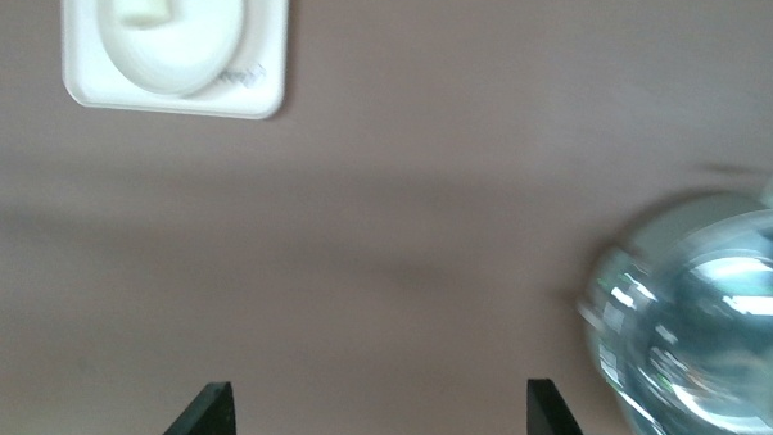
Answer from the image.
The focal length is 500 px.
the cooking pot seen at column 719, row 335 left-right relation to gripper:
right
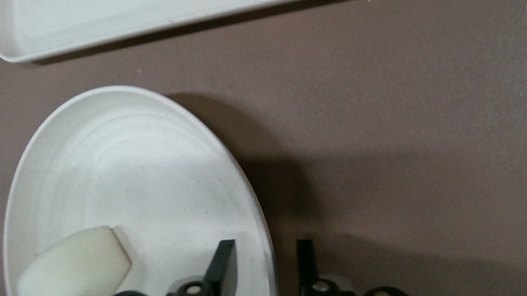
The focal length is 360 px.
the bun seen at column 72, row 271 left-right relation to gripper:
left
